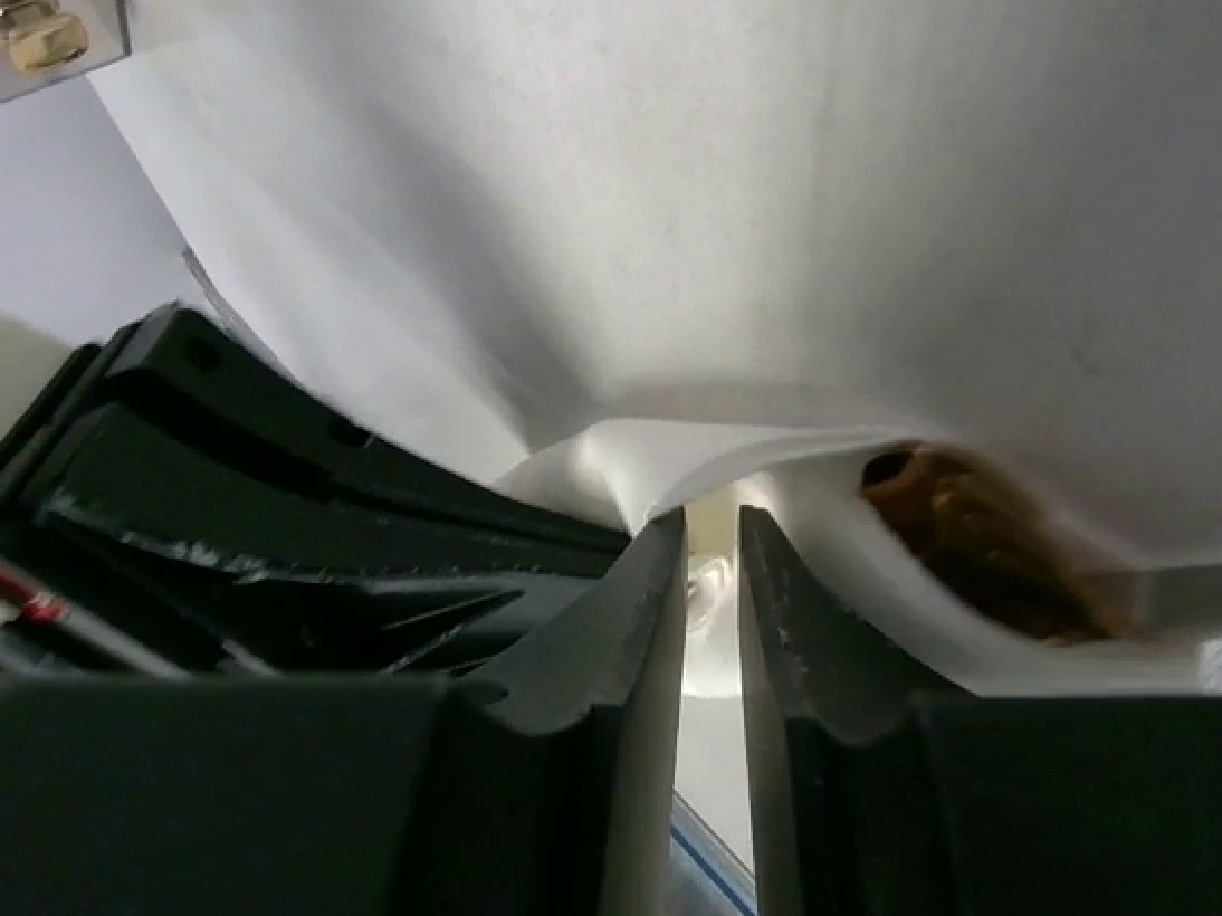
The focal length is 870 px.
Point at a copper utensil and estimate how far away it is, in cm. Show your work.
Pixel: (984, 539)
Edges: (894, 449), (1087, 642)
Size in pixels = sqrt((1087 - 894)^2 + (642 - 449)^2) = 273 px
Real size: about 3.4 cm
Depth = focal length * real size / size in pixels = 870 * 3.4 / 273 = 10.8 cm
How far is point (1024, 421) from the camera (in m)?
0.10
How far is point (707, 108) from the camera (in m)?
0.11
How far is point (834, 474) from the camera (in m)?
0.13
